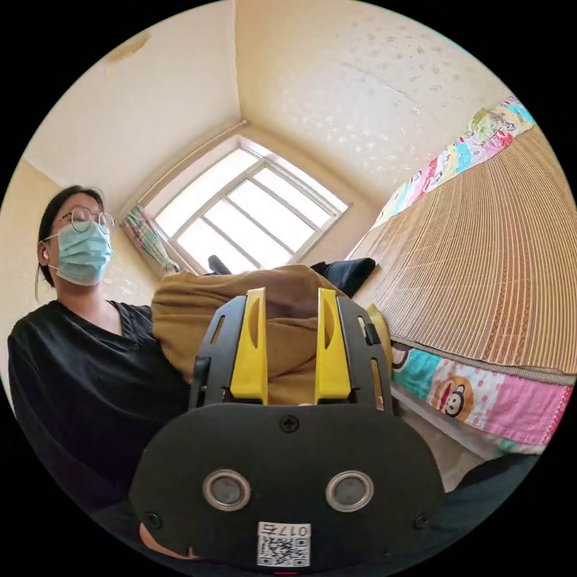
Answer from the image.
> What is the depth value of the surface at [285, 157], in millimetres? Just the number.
1862
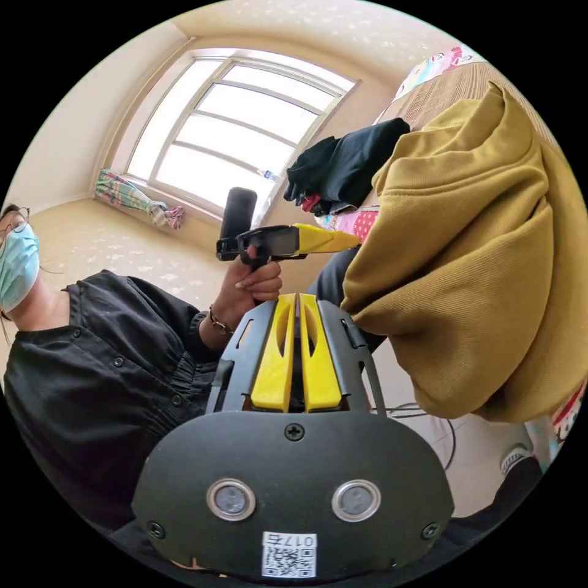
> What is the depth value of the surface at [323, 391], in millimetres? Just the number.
61
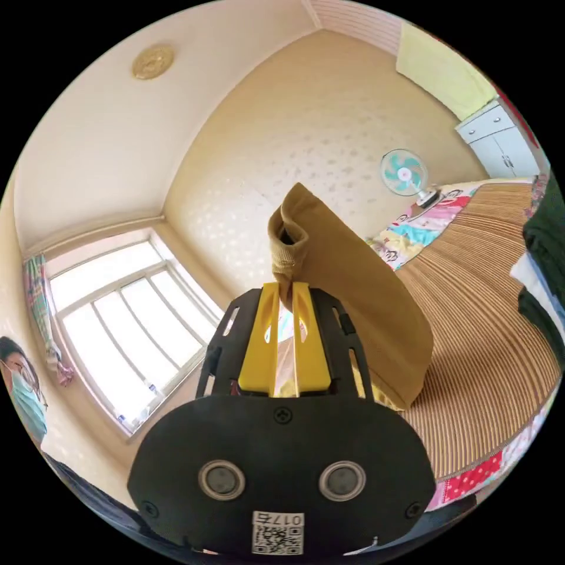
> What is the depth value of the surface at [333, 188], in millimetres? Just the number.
1300
